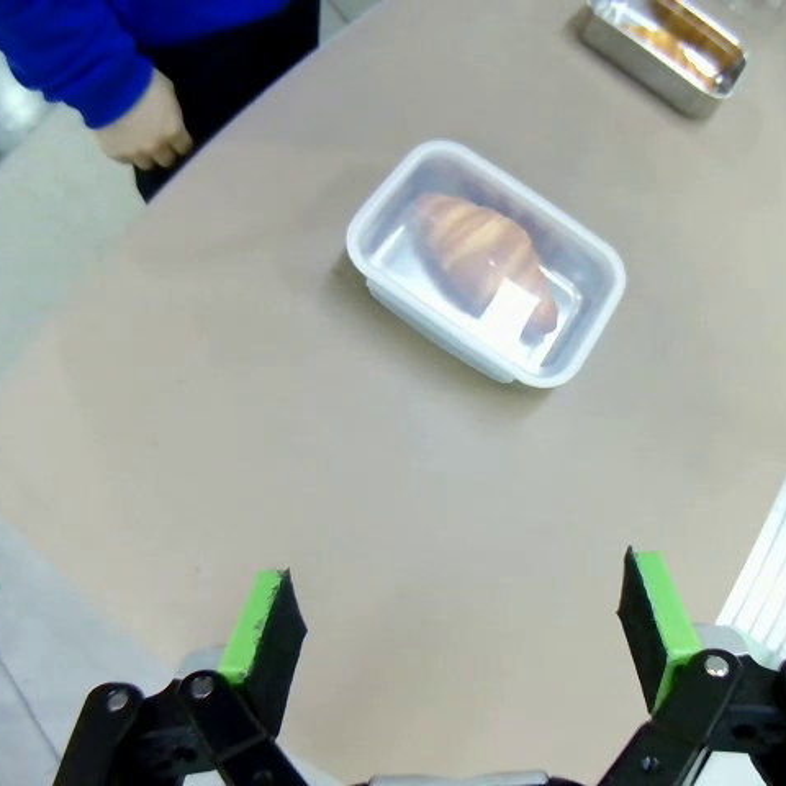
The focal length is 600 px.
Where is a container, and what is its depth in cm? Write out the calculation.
Position in the image: (464, 252)
Opposite edges: (374, 191), (596, 343)
Size in pixels = √((596 - 374)² + (343 - 191)²) = 269 px
True size ≈ 19.8 cm
Depth = focal length · true size / size in pixels = 600 · 19.8 / 269 = 44.2 cm
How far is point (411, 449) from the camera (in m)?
0.441
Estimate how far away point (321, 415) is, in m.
0.433
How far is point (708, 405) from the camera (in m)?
0.493
